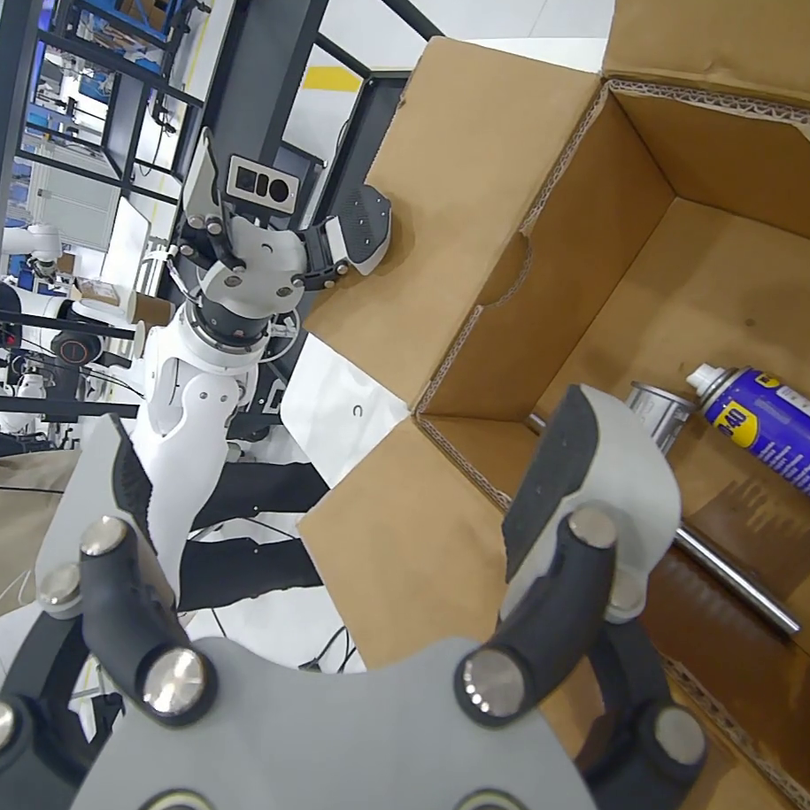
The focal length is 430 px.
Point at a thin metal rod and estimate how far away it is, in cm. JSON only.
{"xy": [730, 579], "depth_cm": 26.8}
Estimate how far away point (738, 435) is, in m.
0.26
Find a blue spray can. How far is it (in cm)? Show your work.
Position in the image: (791, 439)
Opposite edges: (762, 463), (809, 400)
Size in pixels = √((809 − 762)² + (463 − 400)²) = 79 px
Real size ≈ 4.6 cm
Distance from the camera = focal length × real size ÷ size in pixels = 430 × 4.6 ÷ 79 = 25.0 cm
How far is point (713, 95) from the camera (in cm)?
18.3
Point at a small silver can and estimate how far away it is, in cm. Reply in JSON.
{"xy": [656, 411], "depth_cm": 29.1}
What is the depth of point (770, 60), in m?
0.15
